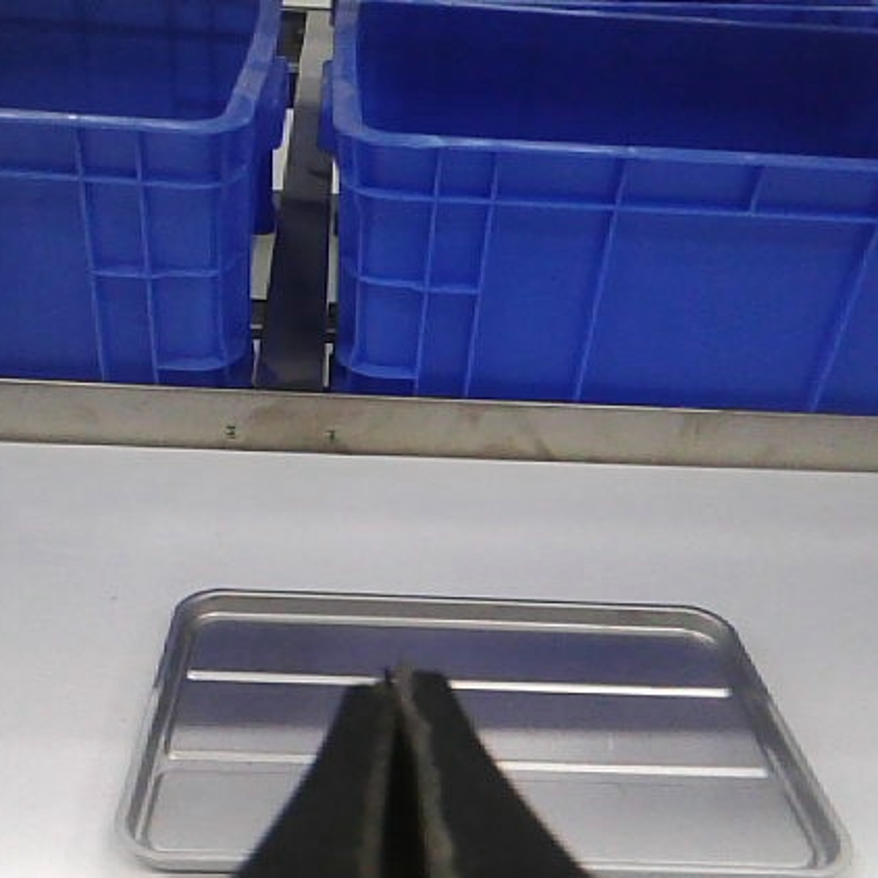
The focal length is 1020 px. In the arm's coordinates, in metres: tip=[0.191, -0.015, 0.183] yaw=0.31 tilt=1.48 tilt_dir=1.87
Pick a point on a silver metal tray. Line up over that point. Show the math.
Silver metal tray: at (631, 722)
Going straight down, the gripper lands: below the image
Offset right in the image ~ 0.095 m
Offset up in the image ~ 0.222 m
Image right, in the arm's axes = (cos(yaw), sin(yaw)) = (cos(0.31), sin(0.31)) = (0.952, 0.305)
Image up, in the arm's axes = (-sin(yaw), cos(yaw)) = (-0.305, 0.952)
Move = offset right * image right + offset up * image up = 0.095 * (0.952, 0.305) + 0.222 * (-0.305, 0.952) = (0.023, 0.240) m
Goal = tip + move = (0.191, -0.015) + (0.023, 0.240) = (0.214, 0.225) m
Distance to move = sqrt(0.023**2 + 0.240**2) = 0.241 m
Lined up before moving (within 0.02 m)? 0.241 >= 0.02, so no
